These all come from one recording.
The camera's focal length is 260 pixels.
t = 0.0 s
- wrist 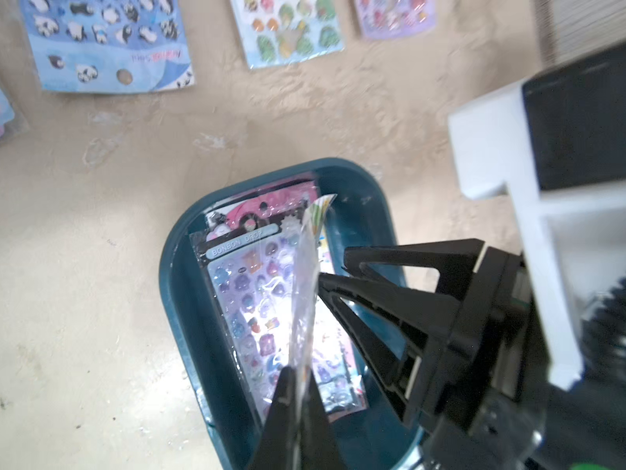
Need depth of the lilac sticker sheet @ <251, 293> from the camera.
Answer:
around 22 cm
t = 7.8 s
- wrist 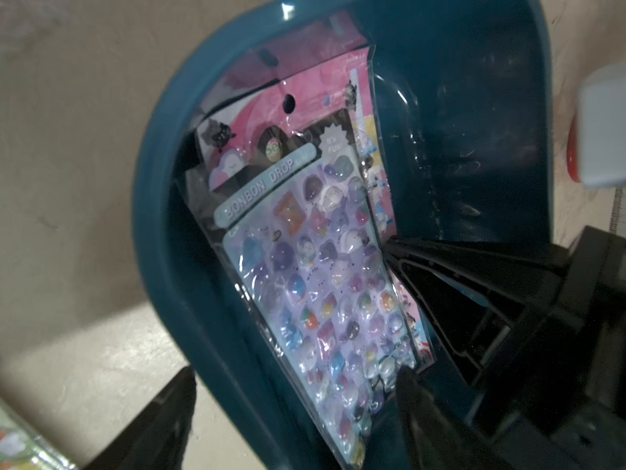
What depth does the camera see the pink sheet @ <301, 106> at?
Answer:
around 12 cm
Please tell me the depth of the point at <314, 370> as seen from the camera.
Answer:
around 15 cm
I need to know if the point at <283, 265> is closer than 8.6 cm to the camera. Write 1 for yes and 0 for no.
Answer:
0
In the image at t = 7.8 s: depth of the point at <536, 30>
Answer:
around 11 cm
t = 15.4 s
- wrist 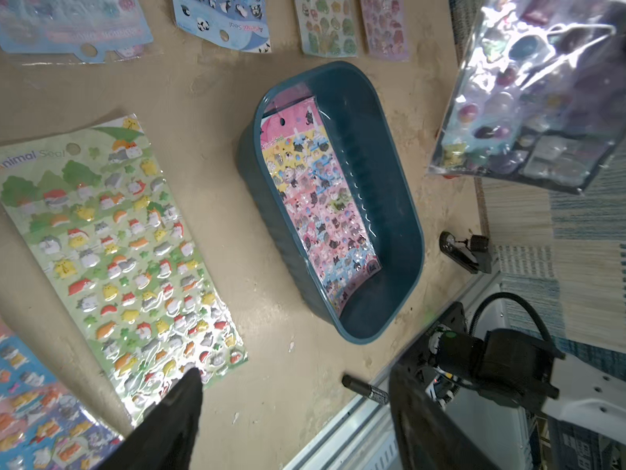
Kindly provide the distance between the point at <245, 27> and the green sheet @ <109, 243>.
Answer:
around 23 cm
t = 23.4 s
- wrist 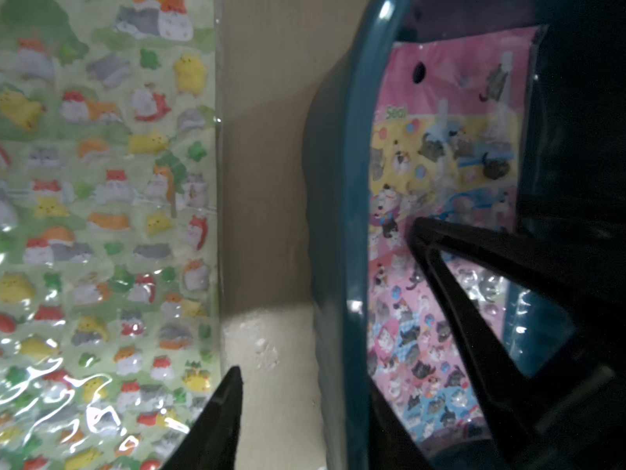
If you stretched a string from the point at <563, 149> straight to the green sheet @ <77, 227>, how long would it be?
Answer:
around 22 cm
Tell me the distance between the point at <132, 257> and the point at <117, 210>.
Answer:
around 2 cm
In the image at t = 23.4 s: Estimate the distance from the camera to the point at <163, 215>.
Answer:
around 10 cm
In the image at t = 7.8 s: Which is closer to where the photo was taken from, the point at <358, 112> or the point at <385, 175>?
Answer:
the point at <358, 112>
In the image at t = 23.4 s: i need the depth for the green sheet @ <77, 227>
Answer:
around 9 cm
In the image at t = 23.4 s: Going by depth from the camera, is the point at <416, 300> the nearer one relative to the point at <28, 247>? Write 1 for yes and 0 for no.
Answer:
0
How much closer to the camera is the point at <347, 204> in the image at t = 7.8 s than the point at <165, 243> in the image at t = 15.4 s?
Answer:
7 cm
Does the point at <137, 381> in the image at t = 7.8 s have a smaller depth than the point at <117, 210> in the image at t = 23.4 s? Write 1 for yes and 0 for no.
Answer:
0
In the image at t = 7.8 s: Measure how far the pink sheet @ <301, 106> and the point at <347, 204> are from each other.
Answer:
around 5 cm
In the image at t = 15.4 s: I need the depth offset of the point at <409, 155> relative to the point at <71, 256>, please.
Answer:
around 25 cm
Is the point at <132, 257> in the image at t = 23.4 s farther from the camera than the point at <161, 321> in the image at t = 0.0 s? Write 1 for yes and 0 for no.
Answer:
0
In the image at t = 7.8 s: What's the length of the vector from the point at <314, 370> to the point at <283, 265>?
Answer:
around 6 cm
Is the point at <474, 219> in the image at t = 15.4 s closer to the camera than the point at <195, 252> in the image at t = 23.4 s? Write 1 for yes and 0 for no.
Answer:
0
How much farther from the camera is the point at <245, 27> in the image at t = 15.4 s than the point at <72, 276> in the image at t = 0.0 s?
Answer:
8 cm
